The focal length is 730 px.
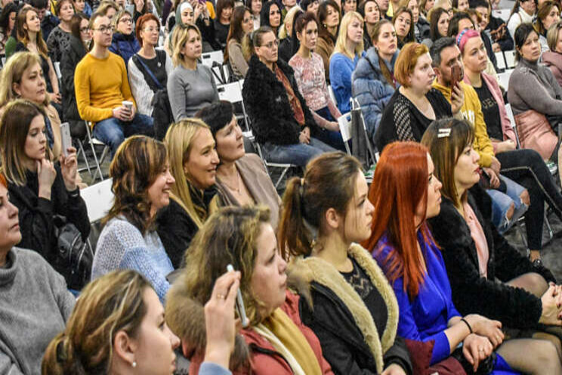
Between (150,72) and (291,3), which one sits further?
(291,3)

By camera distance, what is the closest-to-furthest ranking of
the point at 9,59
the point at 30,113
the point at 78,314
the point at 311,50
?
the point at 78,314, the point at 30,113, the point at 9,59, the point at 311,50

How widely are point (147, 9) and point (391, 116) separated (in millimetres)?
4491

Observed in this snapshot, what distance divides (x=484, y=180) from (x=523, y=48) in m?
1.46

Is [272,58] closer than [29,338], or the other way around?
[29,338]

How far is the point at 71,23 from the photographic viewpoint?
19.1 feet

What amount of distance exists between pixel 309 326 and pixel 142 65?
12.3 feet

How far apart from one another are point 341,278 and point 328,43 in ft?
15.1

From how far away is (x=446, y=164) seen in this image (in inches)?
119

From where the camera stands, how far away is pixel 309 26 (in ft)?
18.6

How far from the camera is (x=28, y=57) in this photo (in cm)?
393

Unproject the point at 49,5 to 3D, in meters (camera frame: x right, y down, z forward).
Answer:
(-2.50, -1.96, 7.92)

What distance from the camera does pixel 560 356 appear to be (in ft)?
8.54

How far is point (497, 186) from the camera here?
13.4 feet

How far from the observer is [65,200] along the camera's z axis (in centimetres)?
304

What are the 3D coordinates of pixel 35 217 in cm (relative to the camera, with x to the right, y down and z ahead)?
(-96, 12, 286)

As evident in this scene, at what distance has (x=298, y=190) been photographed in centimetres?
228

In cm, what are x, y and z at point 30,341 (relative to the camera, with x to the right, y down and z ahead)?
(-68, 41, 198)

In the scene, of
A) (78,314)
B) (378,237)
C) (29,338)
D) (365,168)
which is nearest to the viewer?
(78,314)

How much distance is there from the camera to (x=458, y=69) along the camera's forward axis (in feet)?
14.5

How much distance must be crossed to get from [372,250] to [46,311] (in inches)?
42.1

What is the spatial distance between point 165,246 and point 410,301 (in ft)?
2.96

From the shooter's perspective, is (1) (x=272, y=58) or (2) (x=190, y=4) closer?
(1) (x=272, y=58)
